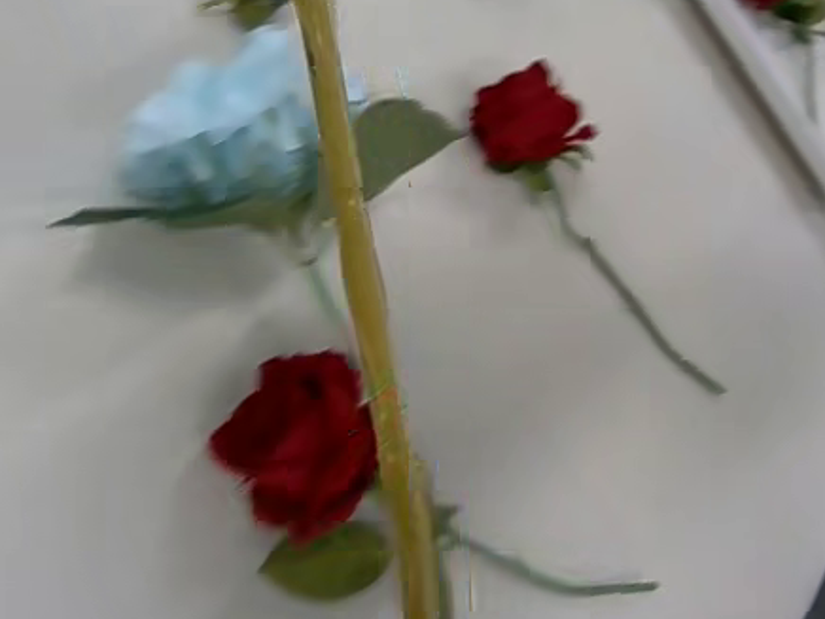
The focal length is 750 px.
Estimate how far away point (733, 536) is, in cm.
56.0
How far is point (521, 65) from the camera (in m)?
0.598
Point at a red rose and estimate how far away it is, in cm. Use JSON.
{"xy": [307, 449], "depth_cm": 34.2}
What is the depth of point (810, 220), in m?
0.757
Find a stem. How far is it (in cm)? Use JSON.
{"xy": [566, 226], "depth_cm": 56.9}
